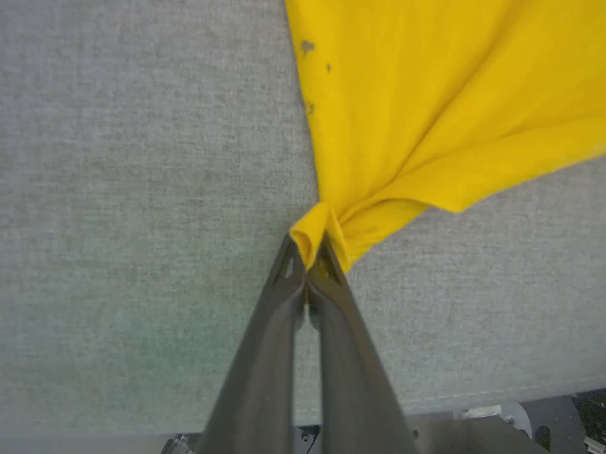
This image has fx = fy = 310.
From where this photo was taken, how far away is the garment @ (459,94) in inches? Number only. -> 4.3
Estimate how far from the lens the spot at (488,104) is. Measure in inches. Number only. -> 4.4
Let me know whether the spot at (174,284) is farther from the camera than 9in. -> no
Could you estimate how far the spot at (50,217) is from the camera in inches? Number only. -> 3.8
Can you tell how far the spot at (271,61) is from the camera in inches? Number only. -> 3.9
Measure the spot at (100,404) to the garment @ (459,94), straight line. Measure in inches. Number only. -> 6.7
